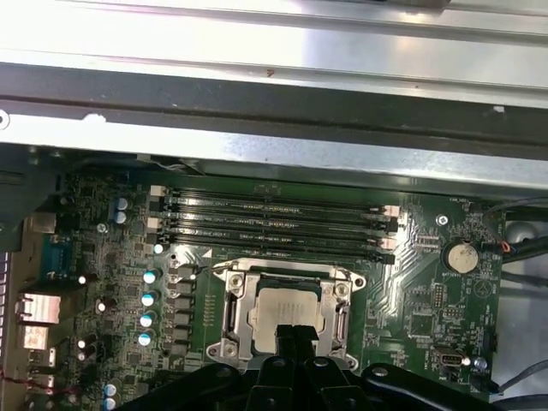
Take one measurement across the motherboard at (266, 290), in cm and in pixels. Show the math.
Actual size ≈ 30.4 cm
Edges: (34, 290), (497, 290)
Apparent size = 497 - 34 = 463 px
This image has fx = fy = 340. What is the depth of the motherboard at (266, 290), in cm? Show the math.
Distance from the camera = focal length × actual size / apparent size = 340 × 30.4 / 463 = 22.3 cm
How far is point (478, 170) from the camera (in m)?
0.080
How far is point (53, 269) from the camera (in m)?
0.224
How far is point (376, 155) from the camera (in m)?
0.080
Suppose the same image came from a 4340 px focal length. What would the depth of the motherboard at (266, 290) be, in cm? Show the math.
Distance from the camera = focal length × actual size / apparent size = 4340 × 30.4 / 463 = 285.0 cm
